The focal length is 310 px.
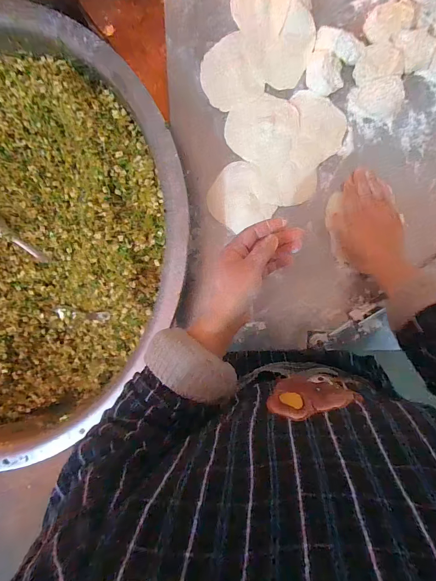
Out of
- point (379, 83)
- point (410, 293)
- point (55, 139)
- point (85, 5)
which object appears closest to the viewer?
point (410, 293)

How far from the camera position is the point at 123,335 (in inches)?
21.44

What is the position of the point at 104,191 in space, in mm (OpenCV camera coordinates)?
(-193, -168, 529)

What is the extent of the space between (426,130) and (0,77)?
733mm

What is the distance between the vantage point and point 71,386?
584 mm

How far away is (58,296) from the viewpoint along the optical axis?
619 millimetres

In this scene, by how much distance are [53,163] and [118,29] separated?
1211mm

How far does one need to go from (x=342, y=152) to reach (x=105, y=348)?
0.520 m

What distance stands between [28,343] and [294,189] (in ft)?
1.868

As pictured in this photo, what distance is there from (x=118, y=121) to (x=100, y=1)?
1.306 meters

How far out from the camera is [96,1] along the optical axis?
4.356 feet

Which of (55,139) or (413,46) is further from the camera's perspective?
(55,139)

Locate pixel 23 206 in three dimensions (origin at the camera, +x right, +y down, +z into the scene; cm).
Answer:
(-38.4, -16.5, 61.6)

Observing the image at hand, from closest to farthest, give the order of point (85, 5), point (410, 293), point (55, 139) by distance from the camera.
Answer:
point (410, 293), point (55, 139), point (85, 5)

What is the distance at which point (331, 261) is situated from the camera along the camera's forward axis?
491 millimetres

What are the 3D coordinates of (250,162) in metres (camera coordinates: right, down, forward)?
(0.051, -0.200, 0.488)

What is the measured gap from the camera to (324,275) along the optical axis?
1.617ft

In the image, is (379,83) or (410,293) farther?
(379,83)

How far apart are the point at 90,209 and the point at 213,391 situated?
0.390 m

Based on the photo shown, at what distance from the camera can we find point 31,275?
1.985 ft

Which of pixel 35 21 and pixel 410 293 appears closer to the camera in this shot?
pixel 410 293

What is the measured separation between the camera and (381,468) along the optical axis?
0.587ft

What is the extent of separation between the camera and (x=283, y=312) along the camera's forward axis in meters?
0.498
